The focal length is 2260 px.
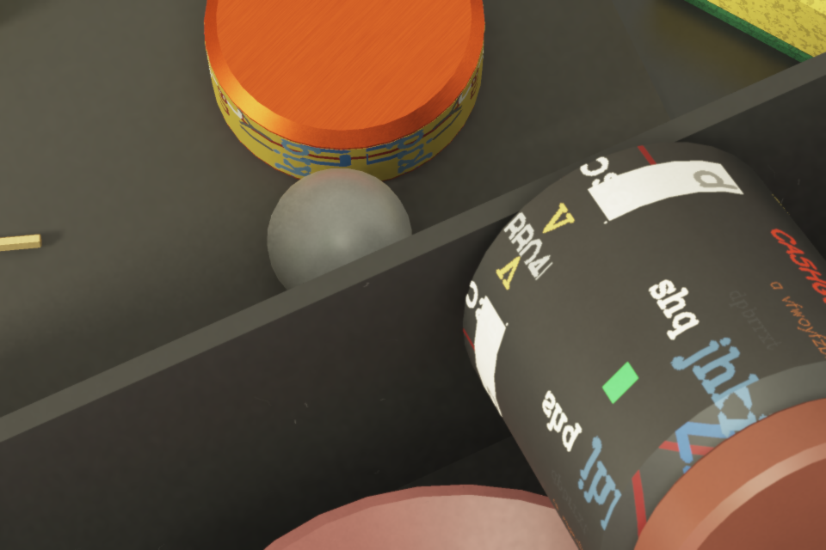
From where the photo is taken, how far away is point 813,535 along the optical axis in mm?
451

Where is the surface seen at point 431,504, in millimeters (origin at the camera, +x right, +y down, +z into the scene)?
(5, 57, 563)

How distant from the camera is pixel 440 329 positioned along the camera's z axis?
0.553 m

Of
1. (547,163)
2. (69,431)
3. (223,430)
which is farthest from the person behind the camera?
(547,163)

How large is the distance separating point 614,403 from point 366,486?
0.192m

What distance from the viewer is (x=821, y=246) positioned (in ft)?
2.096

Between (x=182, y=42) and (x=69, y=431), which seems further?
(x=182, y=42)

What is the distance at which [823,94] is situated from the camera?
0.532 metres

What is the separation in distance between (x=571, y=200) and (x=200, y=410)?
4.03 inches

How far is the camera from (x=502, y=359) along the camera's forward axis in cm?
49.7

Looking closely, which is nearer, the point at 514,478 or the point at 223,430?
the point at 223,430

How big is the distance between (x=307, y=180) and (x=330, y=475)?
0.093m

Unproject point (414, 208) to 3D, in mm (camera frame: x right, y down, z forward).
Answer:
(0, -21, 694)

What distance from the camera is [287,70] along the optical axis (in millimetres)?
673

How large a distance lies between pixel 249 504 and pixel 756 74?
22.4cm

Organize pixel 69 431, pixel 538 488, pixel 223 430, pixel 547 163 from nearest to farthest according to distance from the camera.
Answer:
pixel 69 431
pixel 223 430
pixel 538 488
pixel 547 163

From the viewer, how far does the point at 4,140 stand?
70.3 cm

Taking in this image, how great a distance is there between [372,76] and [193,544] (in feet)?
0.499

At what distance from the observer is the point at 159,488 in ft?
1.843

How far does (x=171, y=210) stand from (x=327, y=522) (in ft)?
0.552

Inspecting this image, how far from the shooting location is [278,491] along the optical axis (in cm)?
60.8

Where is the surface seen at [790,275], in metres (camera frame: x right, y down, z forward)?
(0.079, 0.000, 0.472)
